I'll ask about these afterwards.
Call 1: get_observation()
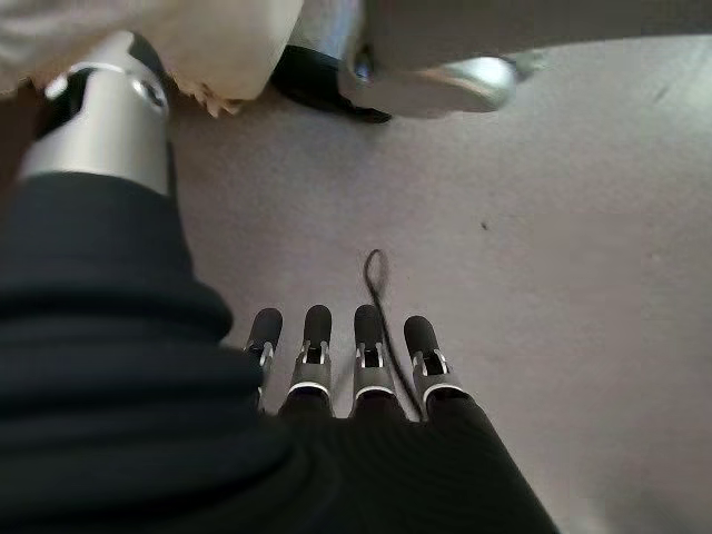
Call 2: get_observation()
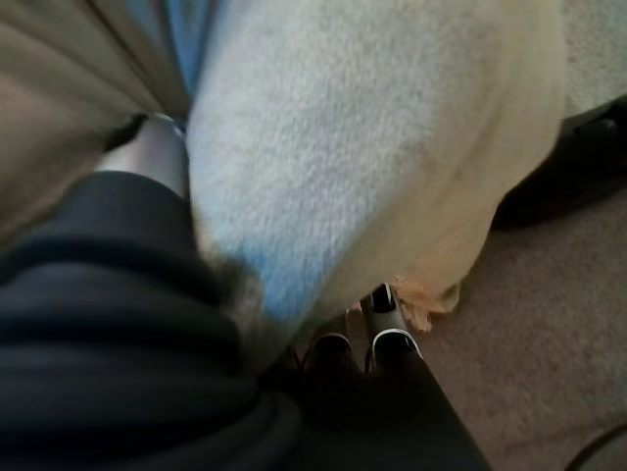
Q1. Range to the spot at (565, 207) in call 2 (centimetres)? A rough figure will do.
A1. Roughly 29 cm

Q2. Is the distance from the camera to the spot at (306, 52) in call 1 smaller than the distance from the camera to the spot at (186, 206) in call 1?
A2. Yep

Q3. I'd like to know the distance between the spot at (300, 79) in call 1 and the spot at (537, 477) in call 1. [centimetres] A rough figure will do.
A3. Roughly 88 cm

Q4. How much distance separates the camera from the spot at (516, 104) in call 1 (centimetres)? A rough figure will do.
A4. Roughly 55 cm

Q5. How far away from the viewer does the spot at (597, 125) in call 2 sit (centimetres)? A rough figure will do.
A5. Roughly 26 cm

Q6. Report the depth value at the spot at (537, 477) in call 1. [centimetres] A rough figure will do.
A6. Roughly 73 cm

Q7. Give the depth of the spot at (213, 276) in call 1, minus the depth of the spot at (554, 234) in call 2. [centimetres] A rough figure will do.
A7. 32 cm

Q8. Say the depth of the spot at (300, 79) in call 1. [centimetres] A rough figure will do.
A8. Roughly 52 cm

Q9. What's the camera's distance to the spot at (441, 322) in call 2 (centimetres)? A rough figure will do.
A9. Roughly 31 cm

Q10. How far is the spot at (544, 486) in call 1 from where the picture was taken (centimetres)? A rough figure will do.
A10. Roughly 73 cm

